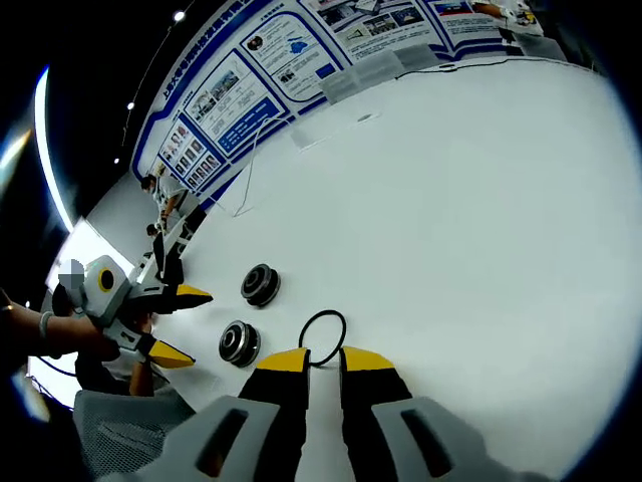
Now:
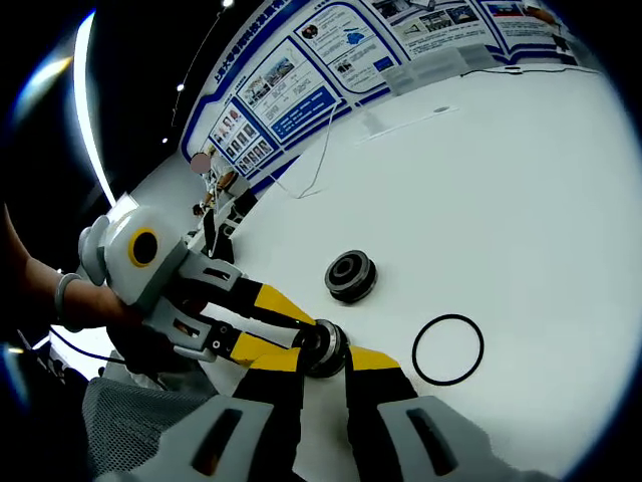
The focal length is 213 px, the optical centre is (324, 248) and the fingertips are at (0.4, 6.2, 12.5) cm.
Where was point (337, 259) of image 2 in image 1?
[249, 273]
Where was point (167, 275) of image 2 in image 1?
[121, 299]
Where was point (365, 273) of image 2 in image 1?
[267, 281]
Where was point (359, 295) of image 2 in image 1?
[266, 300]
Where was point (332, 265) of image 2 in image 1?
[245, 278]
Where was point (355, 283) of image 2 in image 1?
[260, 290]
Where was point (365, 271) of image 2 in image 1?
[267, 279]
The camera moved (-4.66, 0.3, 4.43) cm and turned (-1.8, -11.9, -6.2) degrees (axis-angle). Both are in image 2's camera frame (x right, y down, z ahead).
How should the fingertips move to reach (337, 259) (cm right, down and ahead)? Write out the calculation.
Same point in image 1: (249, 273)
Lens distortion: too large to triangulate
Estimated depth ≈ 18.5 cm
Right of the camera = (x − centre x) × depth / focal length = (337 − 324) × 18.5 / 213 = 1.1 cm
Down from the camera = (y − centre y) × depth / focal length = (259 − 248) × 18.5 / 213 = 1.0 cm
Offset = (right, down, depth) − fingertips = (1.1, 1.0, 18.5) − (0.4, 6.2, 12.5) = (0.7, -5.2, 6.0) cm
If I closed now, would that point be between the fingertips? no
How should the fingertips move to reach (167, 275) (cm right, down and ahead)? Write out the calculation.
Same point in image 1: (121, 299)
Lens distortion: too large to triangulate
Estimated depth ≈ 13.7 cm
Right of the camera ≈ -12.8 cm
Down from the camera ≈ 2.2 cm
Offset = (right, down, depth) − fingertips = (-12.8, 2.2, 13.7) − (0.4, 6.2, 12.5) = (-13.2, -4.0, 1.2) cm
If I closed now, would that point be between the fingertips? no
